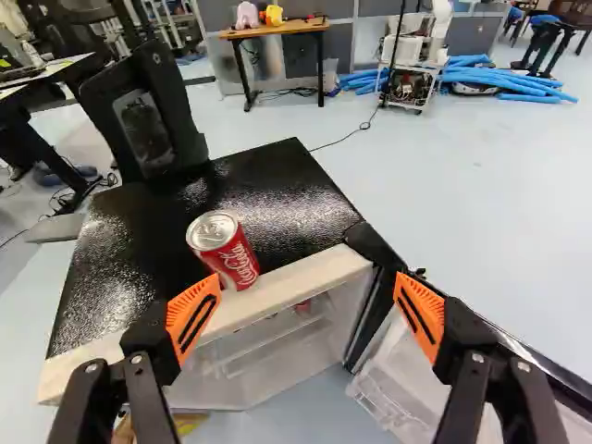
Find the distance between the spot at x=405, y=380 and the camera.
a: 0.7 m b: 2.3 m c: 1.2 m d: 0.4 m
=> d
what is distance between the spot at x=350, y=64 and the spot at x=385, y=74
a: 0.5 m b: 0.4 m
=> a
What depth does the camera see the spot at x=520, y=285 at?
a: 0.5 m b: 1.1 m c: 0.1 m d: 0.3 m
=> b
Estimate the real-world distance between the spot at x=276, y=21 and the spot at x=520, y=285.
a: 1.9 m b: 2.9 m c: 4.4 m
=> b
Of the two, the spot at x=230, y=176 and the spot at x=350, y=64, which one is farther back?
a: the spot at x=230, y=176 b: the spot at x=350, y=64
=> b
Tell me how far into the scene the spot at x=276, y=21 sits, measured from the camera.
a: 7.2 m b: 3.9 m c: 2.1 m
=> c
